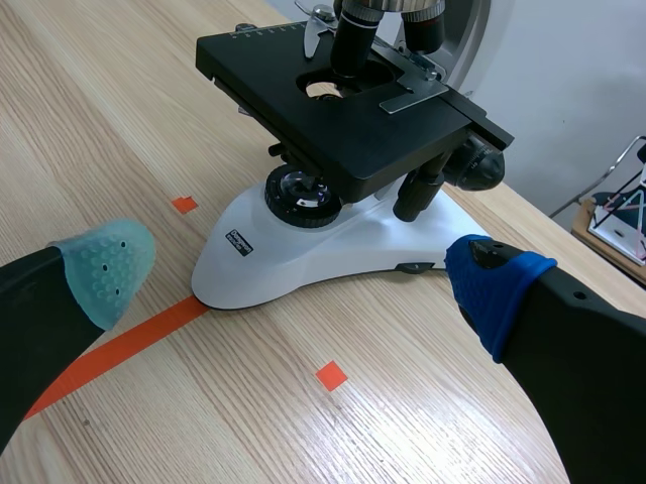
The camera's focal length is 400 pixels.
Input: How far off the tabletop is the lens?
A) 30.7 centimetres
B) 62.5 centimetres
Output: A
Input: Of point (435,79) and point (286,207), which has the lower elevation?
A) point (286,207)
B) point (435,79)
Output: A
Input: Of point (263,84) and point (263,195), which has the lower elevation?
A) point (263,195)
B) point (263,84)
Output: A
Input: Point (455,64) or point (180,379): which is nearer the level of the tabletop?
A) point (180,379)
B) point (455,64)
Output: A
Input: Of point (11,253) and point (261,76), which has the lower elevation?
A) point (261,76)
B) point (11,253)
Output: B
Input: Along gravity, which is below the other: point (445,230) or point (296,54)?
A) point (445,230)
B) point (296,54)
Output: A
